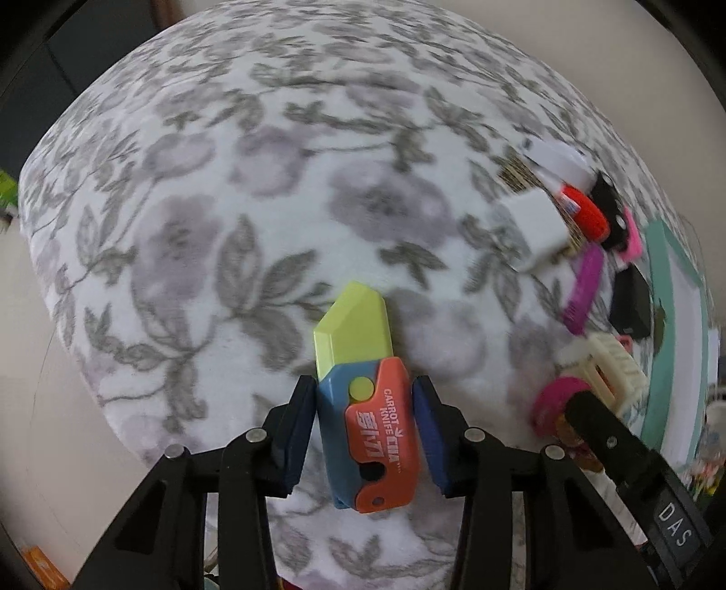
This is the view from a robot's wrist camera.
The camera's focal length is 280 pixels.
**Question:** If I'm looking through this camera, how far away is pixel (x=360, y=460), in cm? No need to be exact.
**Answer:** About 10 cm.

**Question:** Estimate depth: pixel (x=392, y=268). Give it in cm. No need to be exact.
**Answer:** About 14 cm.

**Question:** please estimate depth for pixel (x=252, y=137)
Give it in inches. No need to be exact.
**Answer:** About 6 in.

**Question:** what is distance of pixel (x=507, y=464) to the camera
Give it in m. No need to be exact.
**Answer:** About 0.06 m.

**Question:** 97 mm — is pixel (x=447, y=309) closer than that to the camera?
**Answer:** No.

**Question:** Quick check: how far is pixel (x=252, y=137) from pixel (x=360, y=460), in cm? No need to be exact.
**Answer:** About 20 cm.

